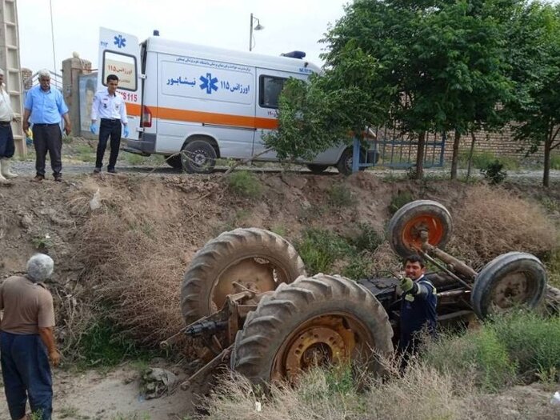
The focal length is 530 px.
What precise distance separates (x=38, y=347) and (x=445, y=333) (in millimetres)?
3826

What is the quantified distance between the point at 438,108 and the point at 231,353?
7630 mm

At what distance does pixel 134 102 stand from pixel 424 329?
756cm

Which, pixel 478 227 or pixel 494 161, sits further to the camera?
pixel 494 161

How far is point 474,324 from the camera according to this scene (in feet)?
18.3

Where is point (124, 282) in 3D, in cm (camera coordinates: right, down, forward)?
(-199, 92, 679)

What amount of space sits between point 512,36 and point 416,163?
10.9 ft

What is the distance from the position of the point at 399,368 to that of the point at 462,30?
743 cm

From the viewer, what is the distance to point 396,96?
11055 mm

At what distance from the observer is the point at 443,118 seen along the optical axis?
10.4 meters

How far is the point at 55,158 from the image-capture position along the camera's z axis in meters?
8.23

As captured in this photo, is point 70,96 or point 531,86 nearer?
point 531,86

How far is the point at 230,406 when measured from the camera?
3.62m

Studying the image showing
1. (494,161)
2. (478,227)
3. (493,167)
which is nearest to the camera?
(478,227)

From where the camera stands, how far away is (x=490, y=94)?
1045cm

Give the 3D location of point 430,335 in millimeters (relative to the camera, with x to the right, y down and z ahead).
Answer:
(1359, 1132, 4793)

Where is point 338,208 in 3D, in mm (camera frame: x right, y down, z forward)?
(1160, -32, 10492)

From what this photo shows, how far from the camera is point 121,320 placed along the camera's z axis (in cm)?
668

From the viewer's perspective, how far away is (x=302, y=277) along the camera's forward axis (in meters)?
4.40

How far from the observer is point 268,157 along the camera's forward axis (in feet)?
37.2

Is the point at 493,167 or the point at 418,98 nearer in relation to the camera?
the point at 418,98

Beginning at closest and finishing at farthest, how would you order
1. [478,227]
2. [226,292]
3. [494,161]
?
[226,292], [478,227], [494,161]

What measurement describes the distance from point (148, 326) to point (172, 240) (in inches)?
74.2
